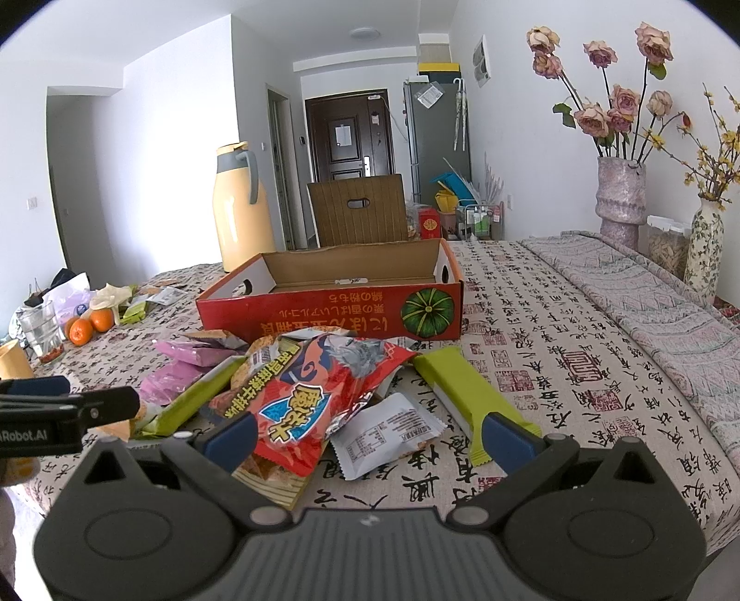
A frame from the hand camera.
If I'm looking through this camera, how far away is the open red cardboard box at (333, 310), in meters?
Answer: 0.383
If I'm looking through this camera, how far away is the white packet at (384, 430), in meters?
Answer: 0.239
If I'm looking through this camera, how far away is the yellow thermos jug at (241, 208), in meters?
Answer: 0.714
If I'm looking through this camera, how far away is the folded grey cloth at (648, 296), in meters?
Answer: 0.426
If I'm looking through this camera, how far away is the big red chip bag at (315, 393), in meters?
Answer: 0.249
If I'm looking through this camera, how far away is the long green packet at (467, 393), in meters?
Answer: 0.266
